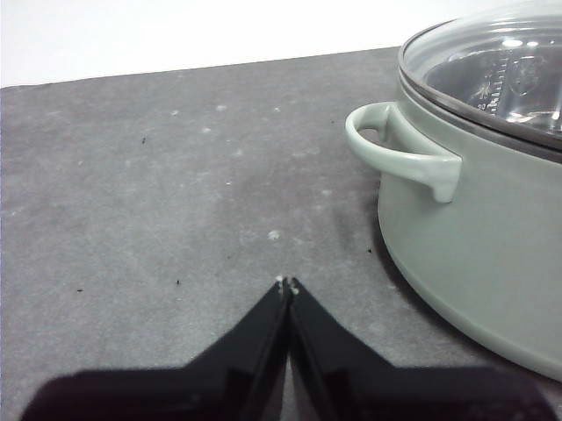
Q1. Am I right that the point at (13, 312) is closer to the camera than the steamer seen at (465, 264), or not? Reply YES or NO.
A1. NO

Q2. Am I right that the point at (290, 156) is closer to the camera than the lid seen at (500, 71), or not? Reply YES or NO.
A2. NO

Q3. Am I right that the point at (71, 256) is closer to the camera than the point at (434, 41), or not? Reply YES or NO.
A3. NO

